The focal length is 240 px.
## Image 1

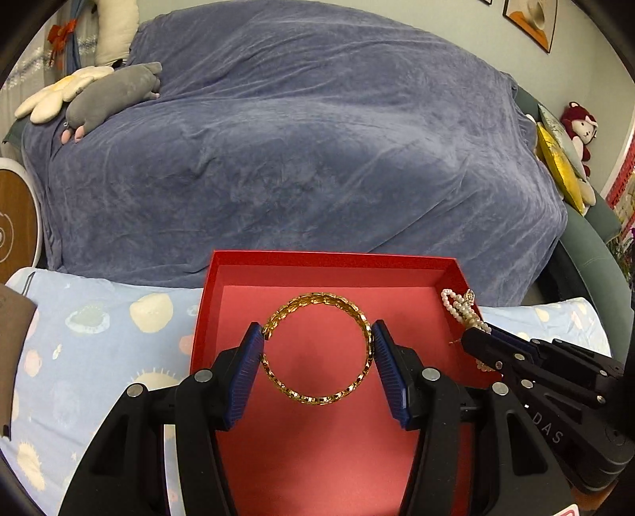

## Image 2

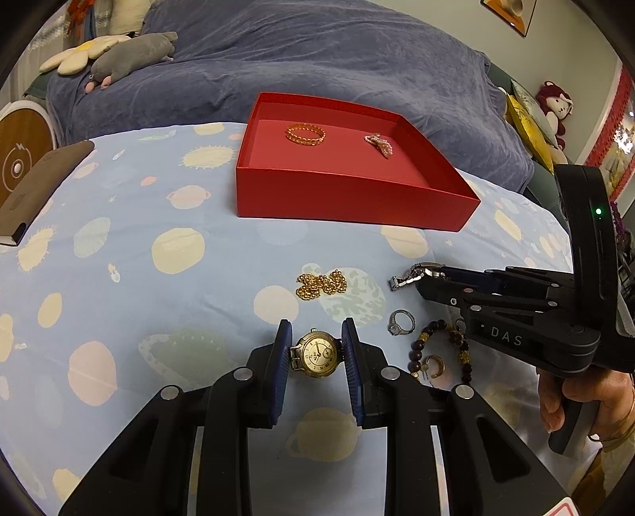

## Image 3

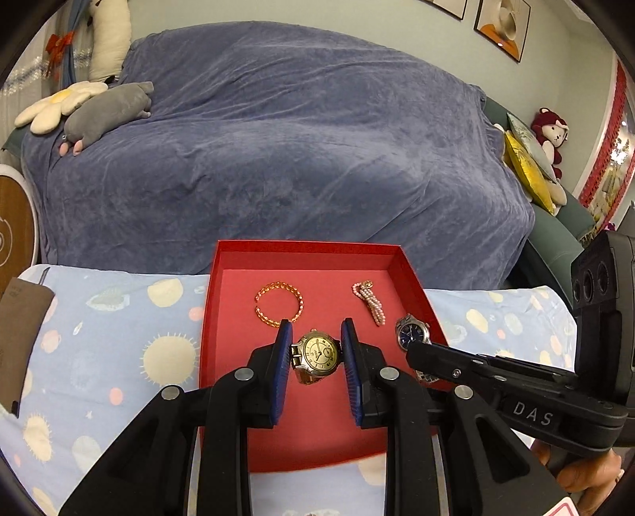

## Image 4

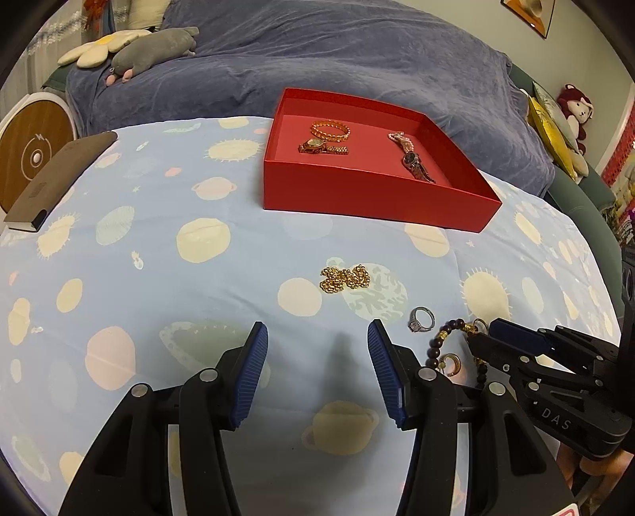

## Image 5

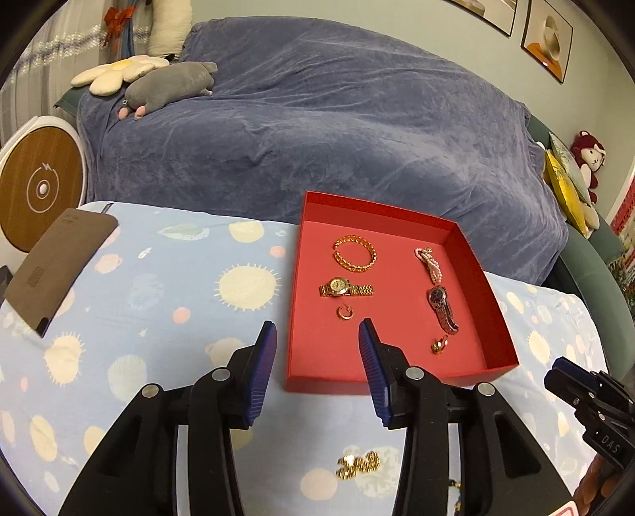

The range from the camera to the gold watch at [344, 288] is 0.260 m.
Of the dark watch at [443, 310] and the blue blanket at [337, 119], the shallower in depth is the dark watch.
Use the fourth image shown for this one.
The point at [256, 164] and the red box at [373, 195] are 0.132 m apart.
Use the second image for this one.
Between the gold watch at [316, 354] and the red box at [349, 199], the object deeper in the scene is the red box.
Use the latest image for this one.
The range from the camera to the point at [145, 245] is 0.259 m.
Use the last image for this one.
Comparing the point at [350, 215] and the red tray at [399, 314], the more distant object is the point at [350, 215].
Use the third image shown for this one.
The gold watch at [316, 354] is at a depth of 0.110 m.
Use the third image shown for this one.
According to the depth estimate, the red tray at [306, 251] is 0.305 m from the camera.
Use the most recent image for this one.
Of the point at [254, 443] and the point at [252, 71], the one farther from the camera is the point at [252, 71].
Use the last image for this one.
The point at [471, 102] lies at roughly 0.874 m from the camera.
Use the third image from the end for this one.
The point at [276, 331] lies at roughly 0.260 m from the camera.
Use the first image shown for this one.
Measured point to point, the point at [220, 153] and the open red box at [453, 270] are 0.533 m apart.
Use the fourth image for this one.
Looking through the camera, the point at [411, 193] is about 0.194 m away.
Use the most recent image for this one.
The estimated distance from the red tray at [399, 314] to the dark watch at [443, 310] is 0.058 m.
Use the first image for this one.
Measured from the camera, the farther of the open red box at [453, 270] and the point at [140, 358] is the open red box at [453, 270].
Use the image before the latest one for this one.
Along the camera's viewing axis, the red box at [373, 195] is 0.196 m out.
